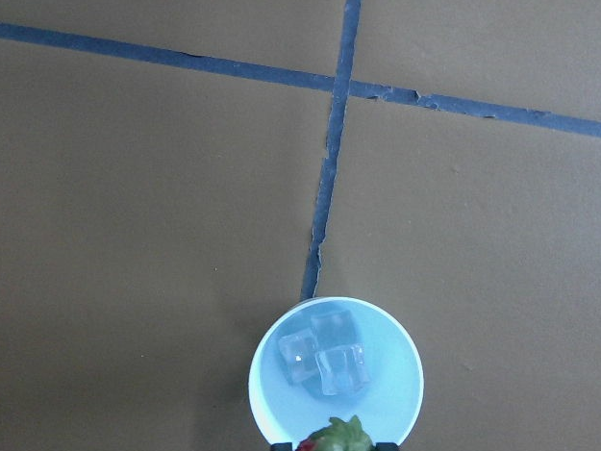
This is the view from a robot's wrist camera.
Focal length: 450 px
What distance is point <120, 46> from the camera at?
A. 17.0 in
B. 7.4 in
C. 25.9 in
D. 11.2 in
D.

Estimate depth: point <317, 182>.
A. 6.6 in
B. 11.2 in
B.

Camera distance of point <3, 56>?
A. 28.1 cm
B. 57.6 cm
A.

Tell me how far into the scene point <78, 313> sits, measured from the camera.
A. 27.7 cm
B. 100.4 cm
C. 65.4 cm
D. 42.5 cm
A.

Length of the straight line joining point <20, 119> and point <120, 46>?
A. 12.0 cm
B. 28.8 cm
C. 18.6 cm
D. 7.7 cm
D.

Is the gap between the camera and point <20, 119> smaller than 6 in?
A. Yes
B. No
B.

